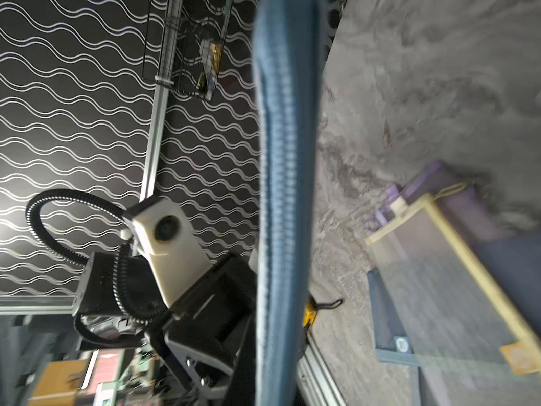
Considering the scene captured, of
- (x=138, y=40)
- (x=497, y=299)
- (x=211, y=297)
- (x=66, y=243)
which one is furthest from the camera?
(x=66, y=243)

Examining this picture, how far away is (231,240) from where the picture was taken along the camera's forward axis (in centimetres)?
82.7

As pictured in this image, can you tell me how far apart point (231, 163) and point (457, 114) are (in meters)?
0.555

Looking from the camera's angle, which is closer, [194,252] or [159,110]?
[194,252]

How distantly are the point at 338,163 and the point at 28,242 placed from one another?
2.719ft

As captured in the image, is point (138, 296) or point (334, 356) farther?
point (334, 356)

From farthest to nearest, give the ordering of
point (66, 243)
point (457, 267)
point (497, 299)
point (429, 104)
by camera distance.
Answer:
point (66, 243)
point (429, 104)
point (457, 267)
point (497, 299)

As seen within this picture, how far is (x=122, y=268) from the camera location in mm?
199

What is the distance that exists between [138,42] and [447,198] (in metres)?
0.670

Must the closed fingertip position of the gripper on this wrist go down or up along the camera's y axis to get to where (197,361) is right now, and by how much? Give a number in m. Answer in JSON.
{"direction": "down", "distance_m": 0.065}

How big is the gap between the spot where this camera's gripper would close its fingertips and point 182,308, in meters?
0.122

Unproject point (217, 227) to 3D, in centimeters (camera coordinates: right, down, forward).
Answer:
(-18.7, 8.0, 79.4)

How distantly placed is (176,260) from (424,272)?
32.5 centimetres

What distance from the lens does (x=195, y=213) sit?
748 millimetres

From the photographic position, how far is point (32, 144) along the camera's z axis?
0.517 meters

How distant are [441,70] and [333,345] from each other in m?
0.477

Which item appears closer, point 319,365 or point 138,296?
point 138,296

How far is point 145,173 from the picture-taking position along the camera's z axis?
61.4 cm

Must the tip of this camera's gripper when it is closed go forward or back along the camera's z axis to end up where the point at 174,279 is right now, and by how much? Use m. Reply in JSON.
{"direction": "forward", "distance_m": 0.098}

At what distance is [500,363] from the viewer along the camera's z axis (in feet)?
0.803

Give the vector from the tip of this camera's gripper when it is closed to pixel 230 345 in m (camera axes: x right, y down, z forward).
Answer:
(-0.031, 0.058, 0.089)

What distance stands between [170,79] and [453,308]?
2.201ft

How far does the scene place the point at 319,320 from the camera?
50.0 cm

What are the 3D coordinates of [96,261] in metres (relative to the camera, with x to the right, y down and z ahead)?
(-0.168, 0.052, 0.215)

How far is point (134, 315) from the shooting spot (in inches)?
7.92

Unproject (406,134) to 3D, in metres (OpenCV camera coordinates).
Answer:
(0.223, -0.105, 0.378)

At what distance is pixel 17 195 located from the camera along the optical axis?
0.545 meters
